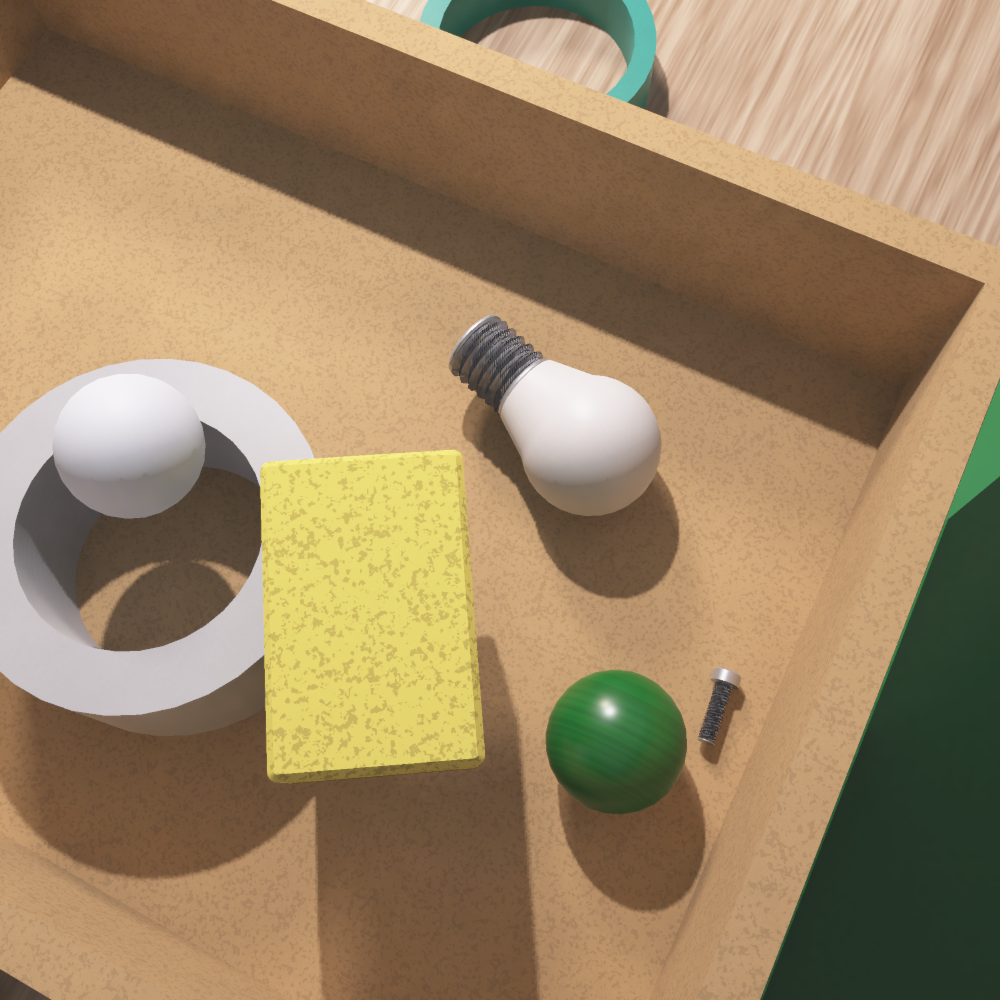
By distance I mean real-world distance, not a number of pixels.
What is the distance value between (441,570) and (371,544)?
0.066ft

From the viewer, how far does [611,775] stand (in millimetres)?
306

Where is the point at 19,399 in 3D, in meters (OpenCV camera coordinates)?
(-0.175, -0.037, 0.391)

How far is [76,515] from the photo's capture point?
362mm

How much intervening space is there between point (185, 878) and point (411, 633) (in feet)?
0.407

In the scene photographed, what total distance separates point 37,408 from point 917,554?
26.6 cm

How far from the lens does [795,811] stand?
27.0cm

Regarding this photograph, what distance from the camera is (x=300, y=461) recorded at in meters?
0.295

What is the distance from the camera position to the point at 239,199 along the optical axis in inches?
16.46

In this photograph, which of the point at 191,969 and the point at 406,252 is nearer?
the point at 191,969

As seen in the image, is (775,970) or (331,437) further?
(775,970)

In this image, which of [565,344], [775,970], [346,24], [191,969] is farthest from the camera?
[775,970]

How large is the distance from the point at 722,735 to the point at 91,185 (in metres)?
0.315

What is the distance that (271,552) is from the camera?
28.7 centimetres

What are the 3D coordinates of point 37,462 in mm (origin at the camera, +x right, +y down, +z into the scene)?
(-143, -12, 331)

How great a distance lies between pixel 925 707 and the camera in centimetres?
108.9

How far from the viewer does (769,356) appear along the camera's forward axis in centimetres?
39.1
